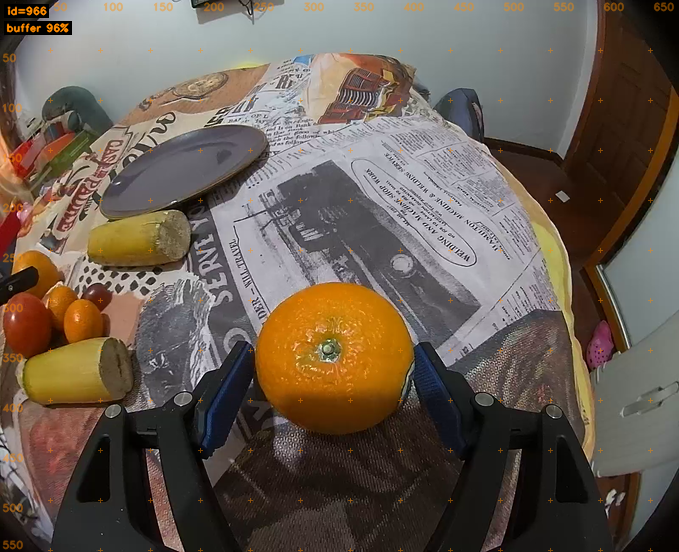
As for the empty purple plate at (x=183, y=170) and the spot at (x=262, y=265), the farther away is the empty purple plate at (x=183, y=170).
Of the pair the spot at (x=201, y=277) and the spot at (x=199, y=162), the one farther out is the spot at (x=199, y=162).
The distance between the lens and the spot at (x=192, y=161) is 10 in.
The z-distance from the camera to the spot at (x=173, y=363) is 5 in.
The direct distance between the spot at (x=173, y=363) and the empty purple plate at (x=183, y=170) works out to 9 in.
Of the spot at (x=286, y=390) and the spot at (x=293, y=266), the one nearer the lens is the spot at (x=286, y=390).
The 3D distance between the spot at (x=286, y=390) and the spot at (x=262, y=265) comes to 4 in.
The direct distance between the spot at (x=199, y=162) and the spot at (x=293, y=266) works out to 8 in.
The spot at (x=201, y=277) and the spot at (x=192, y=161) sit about 7 in from each other.
